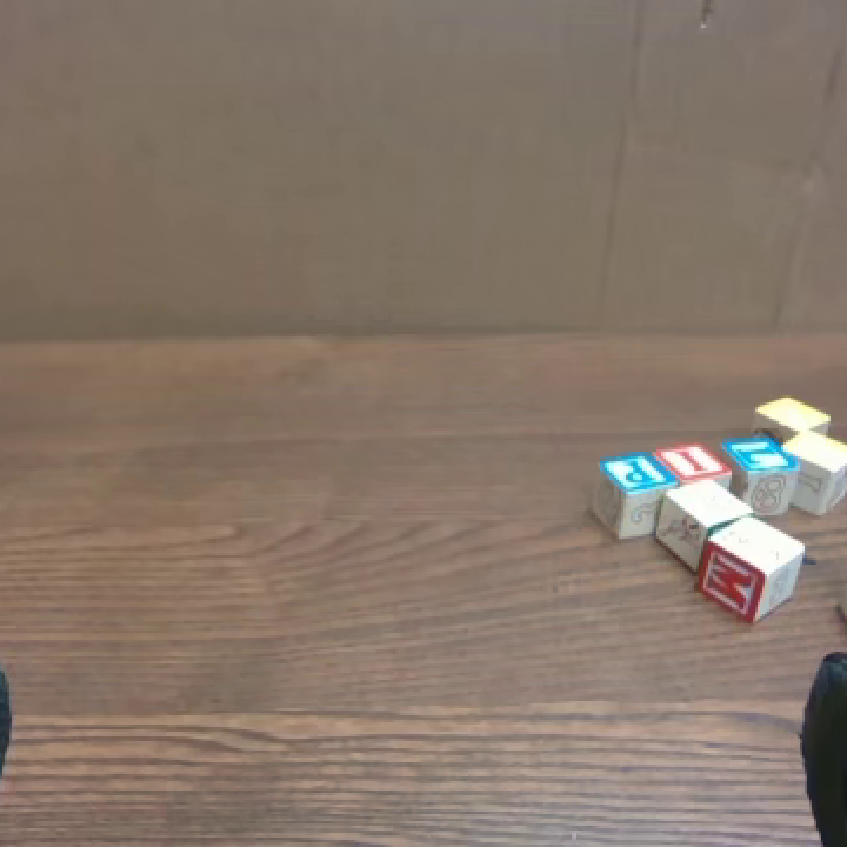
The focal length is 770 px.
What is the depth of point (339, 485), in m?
0.437
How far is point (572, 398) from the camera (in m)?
0.526
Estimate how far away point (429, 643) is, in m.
0.332
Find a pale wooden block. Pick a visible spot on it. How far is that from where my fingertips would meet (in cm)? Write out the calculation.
Where the fingertips would meet: at (387, 695), depth ≈ 9.5 cm
Pale wooden block: at (751, 561), depth ≈ 32.9 cm
Forward = object depth - fingertip depth = 32.9 - 9.5 = 23.4 cm
Right of the fingertips ≈ 15.5 cm
Down from the fingertips ≈ 2.5 cm
Straight-line distance = √(forward² + right² + down²) = √(23.4² + 15.5² + 2.5²) = 28.2 cm
